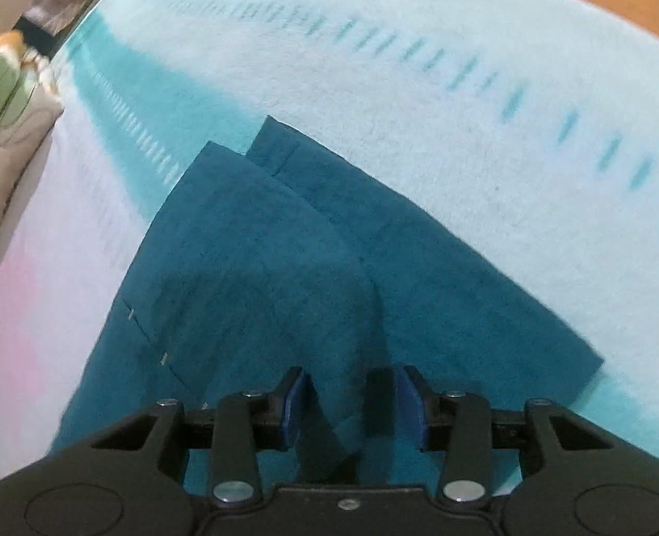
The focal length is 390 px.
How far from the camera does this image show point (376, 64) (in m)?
0.226

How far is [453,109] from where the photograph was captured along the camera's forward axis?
193mm

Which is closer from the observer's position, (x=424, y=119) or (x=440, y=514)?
(x=440, y=514)

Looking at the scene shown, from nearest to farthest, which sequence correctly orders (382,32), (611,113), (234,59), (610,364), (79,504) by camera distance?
(79,504) < (610,364) < (611,113) < (382,32) < (234,59)

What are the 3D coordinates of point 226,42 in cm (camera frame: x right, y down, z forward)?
(-9.8, -21.0, 31.3)

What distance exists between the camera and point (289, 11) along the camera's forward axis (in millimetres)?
285

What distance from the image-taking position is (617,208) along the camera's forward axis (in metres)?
0.143

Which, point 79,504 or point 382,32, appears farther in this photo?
point 382,32

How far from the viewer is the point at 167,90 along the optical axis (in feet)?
1.101

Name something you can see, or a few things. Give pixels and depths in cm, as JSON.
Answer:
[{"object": "sheet", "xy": [529, 99], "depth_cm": 17.5}]

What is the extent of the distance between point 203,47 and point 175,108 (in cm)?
7.5

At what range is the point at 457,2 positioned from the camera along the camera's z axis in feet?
0.699

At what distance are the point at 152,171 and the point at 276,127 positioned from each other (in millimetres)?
135

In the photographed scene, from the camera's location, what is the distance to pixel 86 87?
47.0 cm

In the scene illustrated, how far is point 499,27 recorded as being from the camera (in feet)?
0.637

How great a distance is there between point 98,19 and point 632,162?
0.899 metres

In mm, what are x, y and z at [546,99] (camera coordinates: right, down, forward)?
(112, -91, 170)

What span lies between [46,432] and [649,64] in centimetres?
60.5
